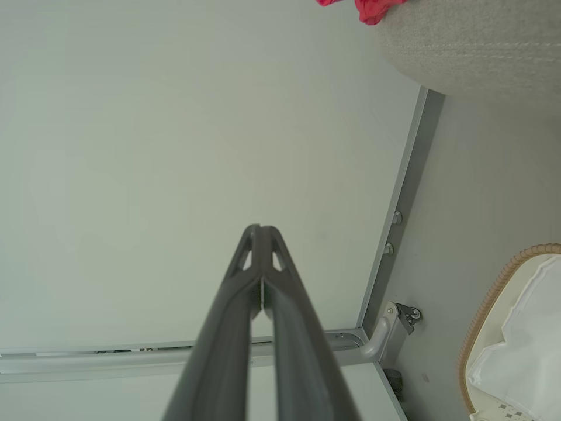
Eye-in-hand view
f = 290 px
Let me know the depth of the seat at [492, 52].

18.9 centimetres.

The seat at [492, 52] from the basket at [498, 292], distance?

32.3 centimetres.

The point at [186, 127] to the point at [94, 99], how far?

18.8 centimetres.

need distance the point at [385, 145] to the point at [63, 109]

69.3 centimetres.

